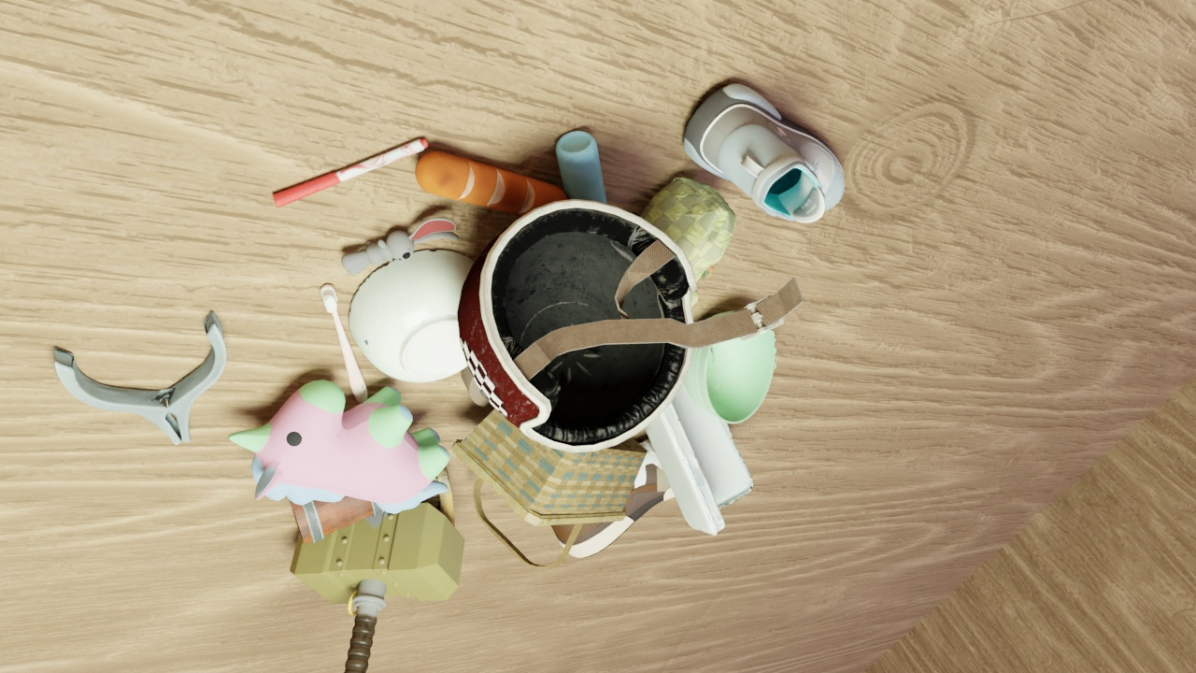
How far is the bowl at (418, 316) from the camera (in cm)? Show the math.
Edge pixels: (414, 251), (413, 382)
Actual size ≈ 13.5 cm
Apparent size = √((414 − 413)² + (382 − 251)²) = 131 px
Focal length ≈ 860 px
Depth = focal length × actual size ÷ apparent size = 860 × 13.5 ÷ 131 = 88.6 cm
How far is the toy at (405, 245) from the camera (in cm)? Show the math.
Edge pixels: (342, 265), (455, 225)
Actual size ≈ 11.5 cm
Apparent size = √((455 − 342)² + (265 − 225)²) = 120 px
Depth = focal length × actual size ÷ apparent size = 860 × 11.5 ÷ 120 = 82.4 cm
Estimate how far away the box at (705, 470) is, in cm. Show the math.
Edge pixels: (664, 408), (722, 529)
Actual size ≈ 18.1 cm
Apparent size = √((722 − 664)² + (529 − 408)²) = 134 px
Depth = focal length × actual size ÷ apparent size = 860 × 18.1 ÷ 134 = 116.2 cm
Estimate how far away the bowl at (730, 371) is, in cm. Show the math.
Edge pixels: (731, 339), (731, 424)
Actual size ≈ 11.2 cm
Apparent size = 424 − 339 = 85 px
Depth = focal length × actual size ÷ apparent size = 860 × 11.2 ÷ 85 = 113.3 cm
